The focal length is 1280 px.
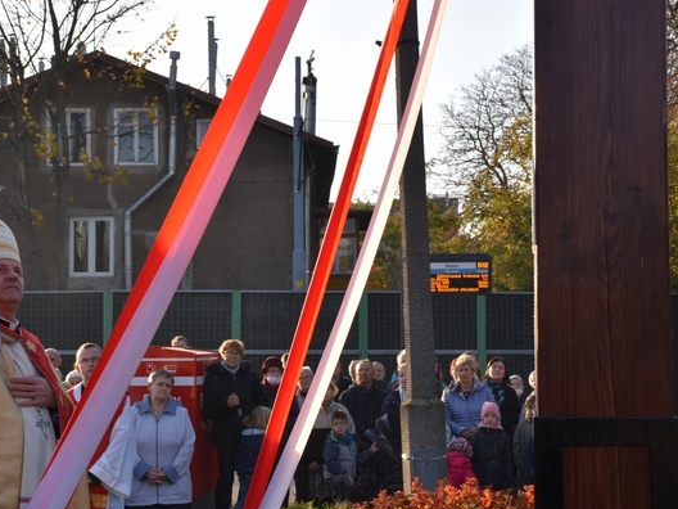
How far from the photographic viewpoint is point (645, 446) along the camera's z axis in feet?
11.5

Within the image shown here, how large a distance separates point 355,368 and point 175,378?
251cm

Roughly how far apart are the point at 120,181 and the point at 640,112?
98.0 feet

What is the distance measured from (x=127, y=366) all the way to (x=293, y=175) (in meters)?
30.9

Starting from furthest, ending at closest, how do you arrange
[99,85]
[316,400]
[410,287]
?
[99,85], [410,287], [316,400]

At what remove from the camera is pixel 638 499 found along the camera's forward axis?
3538 millimetres

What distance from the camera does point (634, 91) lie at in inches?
141

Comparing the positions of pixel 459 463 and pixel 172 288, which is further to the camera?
pixel 459 463

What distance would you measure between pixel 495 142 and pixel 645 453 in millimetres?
48621

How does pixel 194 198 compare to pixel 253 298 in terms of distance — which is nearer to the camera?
pixel 194 198

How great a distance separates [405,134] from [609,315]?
6.33ft

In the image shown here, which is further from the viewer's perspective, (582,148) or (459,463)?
(459,463)

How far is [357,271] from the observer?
16.9ft

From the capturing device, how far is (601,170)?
3.58 metres

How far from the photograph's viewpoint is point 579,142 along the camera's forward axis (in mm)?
3585

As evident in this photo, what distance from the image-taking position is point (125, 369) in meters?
3.75

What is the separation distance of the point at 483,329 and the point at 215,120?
59.6 feet

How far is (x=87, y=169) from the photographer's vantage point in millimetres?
29847

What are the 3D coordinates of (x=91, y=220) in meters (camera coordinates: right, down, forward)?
(-6.93, -0.96, 35.56)

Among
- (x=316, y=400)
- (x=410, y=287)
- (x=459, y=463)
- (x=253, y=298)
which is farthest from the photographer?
(x=253, y=298)

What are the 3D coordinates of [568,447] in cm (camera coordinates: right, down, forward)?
(63, 53, 355)

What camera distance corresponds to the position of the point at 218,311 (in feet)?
73.2

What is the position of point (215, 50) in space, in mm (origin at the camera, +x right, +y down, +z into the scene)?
(-4216, -6927, 43305)
